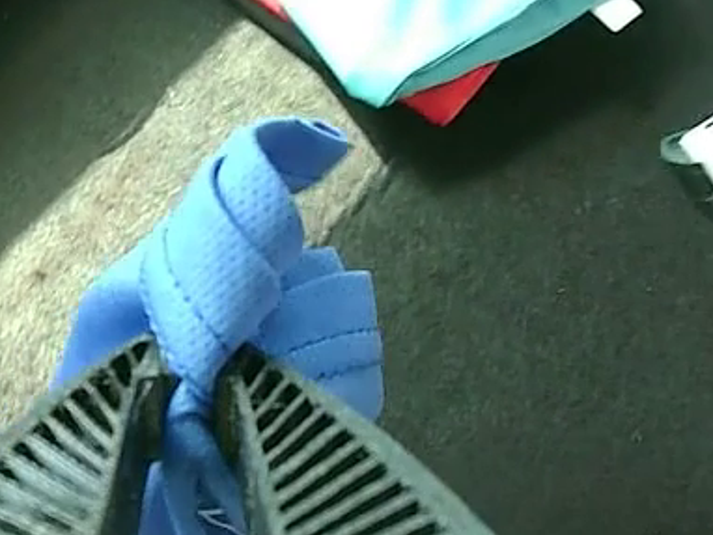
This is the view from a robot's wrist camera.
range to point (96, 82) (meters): 0.475
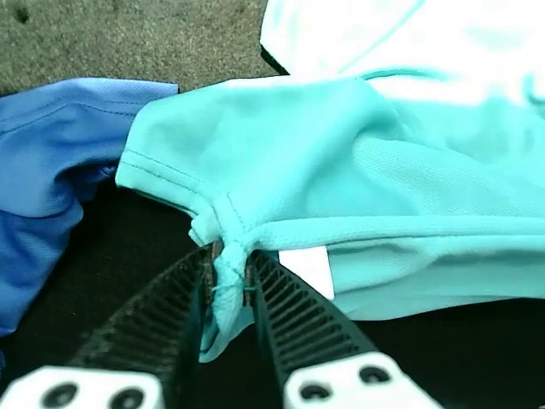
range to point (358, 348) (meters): 0.088
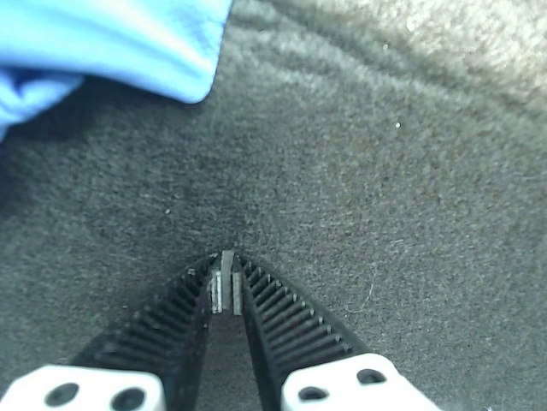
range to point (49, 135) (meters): 0.118
